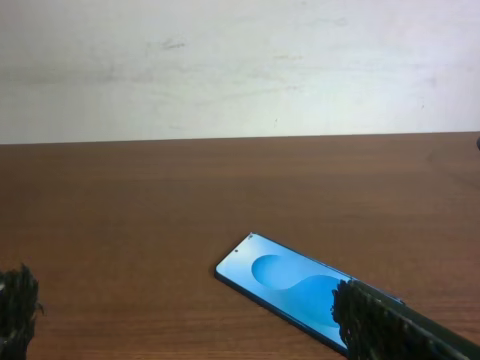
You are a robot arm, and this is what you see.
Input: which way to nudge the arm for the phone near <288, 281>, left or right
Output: right
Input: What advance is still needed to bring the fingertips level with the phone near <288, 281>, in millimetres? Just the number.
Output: 165
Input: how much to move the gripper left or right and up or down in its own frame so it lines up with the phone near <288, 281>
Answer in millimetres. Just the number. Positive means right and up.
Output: 91, -151
